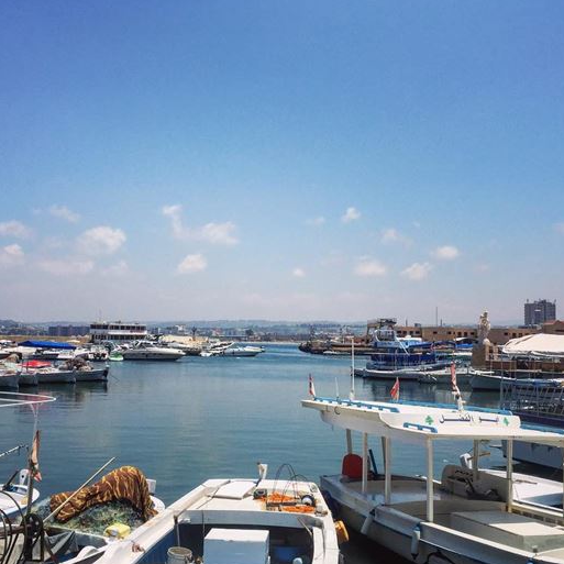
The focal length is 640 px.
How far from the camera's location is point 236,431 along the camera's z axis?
35378 millimetres

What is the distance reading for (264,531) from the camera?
35.6 feet

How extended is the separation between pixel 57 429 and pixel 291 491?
24.7 metres

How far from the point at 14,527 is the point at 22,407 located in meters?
36.1

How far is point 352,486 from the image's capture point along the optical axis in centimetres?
1633

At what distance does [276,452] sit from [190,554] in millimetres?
19082

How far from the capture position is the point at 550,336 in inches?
1397

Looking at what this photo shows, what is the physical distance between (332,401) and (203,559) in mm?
6706

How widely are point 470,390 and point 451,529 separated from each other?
204 ft

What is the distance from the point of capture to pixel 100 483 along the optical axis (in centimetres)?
1402

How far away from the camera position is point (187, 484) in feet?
73.9

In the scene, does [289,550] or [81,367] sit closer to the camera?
[289,550]

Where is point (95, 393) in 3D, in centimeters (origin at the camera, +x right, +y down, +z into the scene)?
(-1639, 975, 5597)

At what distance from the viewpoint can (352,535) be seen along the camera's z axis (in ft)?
50.9

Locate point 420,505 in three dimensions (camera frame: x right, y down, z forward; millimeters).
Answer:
(3102, 5001, 14370)

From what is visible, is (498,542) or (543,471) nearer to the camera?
(498,542)

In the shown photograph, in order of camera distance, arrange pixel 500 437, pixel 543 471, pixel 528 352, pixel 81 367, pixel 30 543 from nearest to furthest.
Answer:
pixel 30 543, pixel 500 437, pixel 543 471, pixel 528 352, pixel 81 367

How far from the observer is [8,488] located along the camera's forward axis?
640 inches

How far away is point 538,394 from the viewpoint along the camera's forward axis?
28023mm

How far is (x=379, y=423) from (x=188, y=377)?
66.6 meters

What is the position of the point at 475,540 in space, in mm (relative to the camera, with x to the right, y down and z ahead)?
(3468, 4633, 11513)

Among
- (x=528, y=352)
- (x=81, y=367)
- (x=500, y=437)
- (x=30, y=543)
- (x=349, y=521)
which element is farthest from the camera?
(x=81, y=367)
